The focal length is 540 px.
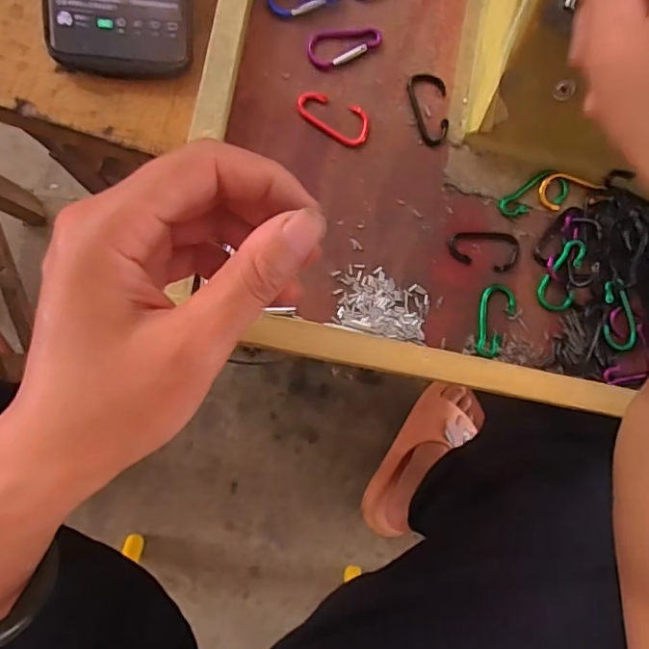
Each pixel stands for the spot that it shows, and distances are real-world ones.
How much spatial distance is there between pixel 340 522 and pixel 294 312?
60.3 centimetres

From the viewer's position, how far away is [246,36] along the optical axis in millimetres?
311

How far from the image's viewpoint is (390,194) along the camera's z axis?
12.52 inches

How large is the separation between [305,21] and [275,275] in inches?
8.58

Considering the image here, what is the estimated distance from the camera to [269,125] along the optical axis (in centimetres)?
31.0

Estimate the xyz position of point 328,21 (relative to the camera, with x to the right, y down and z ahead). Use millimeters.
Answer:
(3, -179, 318)

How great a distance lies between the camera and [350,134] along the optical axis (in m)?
0.315

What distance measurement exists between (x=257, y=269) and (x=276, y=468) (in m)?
0.692

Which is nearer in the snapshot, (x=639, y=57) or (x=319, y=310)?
(x=639, y=57)

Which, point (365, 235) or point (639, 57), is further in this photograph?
point (365, 235)

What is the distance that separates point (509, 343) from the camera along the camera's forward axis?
325mm

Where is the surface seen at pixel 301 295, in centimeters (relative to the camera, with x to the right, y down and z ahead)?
(-1.3, -1.7, 30.6)

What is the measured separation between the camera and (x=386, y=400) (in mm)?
816

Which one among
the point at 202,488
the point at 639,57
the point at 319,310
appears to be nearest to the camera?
the point at 639,57

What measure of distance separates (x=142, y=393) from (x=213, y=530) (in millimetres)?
714

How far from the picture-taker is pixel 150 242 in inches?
6.54

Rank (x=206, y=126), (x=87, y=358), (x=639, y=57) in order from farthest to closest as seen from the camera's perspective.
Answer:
(x=206, y=126) > (x=639, y=57) > (x=87, y=358)

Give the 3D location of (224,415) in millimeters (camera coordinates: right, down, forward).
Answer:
(-146, 134, 790)

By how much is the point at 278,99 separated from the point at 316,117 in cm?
2.4

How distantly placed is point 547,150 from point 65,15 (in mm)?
283

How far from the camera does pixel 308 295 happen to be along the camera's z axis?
12.09 inches

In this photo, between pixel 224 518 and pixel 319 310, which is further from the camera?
pixel 224 518

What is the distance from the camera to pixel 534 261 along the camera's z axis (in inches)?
12.98
